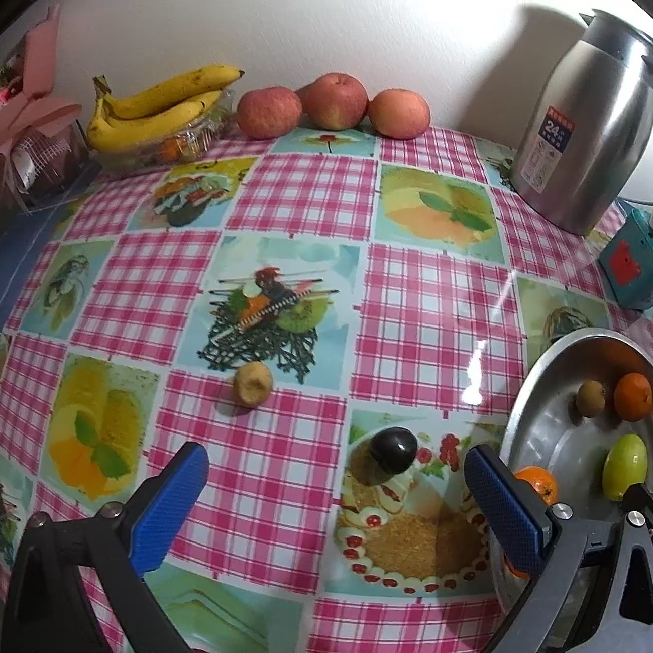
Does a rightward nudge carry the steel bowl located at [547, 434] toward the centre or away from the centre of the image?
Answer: away from the centre
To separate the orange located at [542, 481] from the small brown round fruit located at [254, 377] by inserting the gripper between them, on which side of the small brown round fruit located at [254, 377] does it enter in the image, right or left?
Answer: right
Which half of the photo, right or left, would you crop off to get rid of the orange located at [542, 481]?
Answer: right
